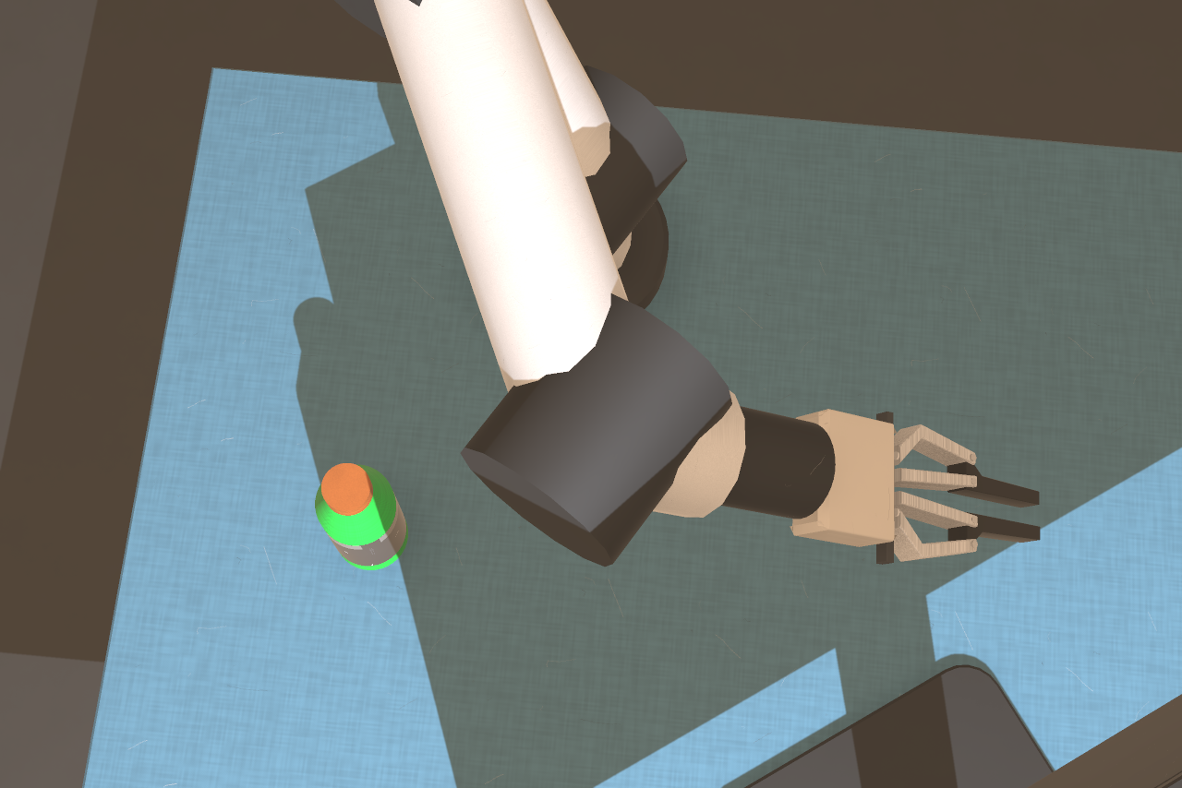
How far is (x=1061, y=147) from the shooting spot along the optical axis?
1.221m

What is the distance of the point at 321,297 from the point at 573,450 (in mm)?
420

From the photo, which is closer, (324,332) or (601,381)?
(601,381)

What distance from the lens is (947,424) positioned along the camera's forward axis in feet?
3.794

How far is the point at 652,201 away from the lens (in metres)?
1.060

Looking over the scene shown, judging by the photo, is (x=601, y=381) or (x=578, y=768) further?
(x=578, y=768)

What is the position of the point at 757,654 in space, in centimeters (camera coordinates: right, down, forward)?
(11.2, 17.5, 110.7)

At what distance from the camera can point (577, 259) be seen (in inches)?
33.19

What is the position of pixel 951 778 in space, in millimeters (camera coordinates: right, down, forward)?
(235, 250, 1074)

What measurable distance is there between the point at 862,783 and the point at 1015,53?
1246 mm

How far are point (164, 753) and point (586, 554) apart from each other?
381 millimetres

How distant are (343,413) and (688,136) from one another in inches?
12.85

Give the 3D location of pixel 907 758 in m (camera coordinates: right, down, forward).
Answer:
(0.207, 0.239, 1.077)

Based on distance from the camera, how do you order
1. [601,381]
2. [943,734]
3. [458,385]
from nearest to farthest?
[601,381] → [943,734] → [458,385]

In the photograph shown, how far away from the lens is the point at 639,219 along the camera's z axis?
105.8 cm

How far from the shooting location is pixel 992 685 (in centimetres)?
109.2

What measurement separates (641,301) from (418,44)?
34.1 cm

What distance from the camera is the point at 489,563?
1.124 meters

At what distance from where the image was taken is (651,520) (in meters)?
1.134

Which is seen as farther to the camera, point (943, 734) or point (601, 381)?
point (943, 734)

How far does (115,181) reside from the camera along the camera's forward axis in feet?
6.541

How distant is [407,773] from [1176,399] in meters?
0.593

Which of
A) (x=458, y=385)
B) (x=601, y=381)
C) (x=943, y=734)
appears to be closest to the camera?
(x=601, y=381)
